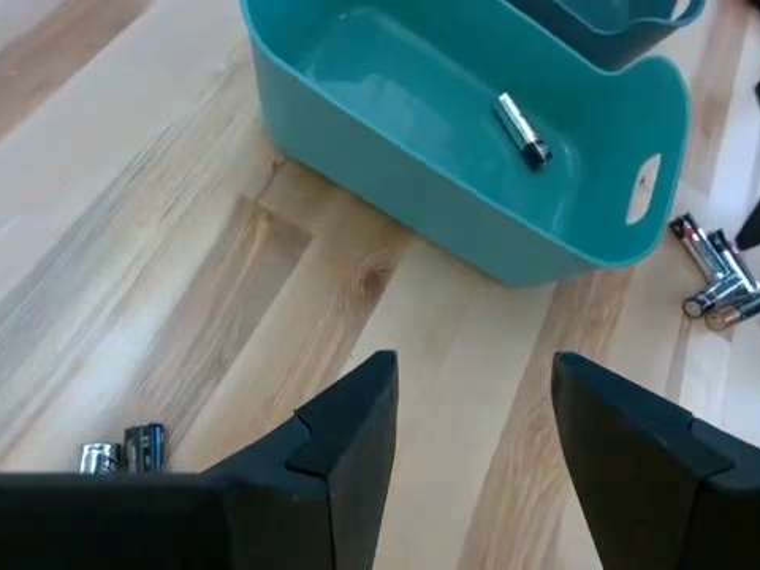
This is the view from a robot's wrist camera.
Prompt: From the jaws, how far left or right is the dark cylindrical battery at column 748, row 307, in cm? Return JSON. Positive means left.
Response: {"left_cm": -21.3}

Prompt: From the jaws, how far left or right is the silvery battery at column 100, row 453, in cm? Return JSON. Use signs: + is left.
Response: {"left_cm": 13.9}

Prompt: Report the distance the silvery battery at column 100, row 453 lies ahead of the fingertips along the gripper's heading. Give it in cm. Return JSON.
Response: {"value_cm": 6.8}

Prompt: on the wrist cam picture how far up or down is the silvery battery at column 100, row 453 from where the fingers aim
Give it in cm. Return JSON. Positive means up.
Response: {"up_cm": -7.1}

